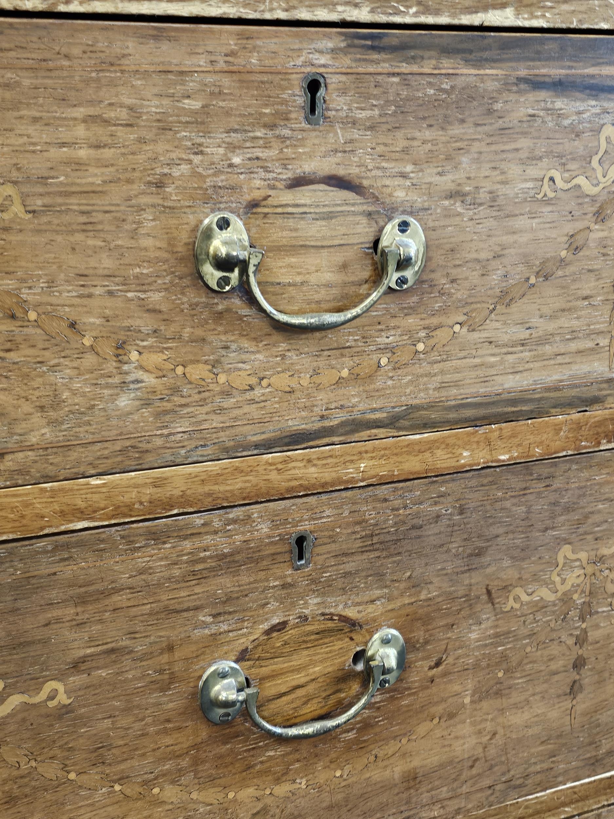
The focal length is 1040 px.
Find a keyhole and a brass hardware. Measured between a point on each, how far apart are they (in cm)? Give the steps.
Keyhole: at (313, 97), depth ≈ 50.5 cm
Brass hardware: at (245, 260), depth ≈ 50.1 cm
Offset in the image plane ≈ 8.6 cm
Depth offset = 50.5 − 50.1 = 0.4 cm
Straight-line distance = √(offset in the image plane² + depth offset²) = √(8.6² + 0.4²) = 8.6 cm
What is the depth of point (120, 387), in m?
0.51
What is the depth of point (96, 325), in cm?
49.6
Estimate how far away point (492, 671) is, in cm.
62.3
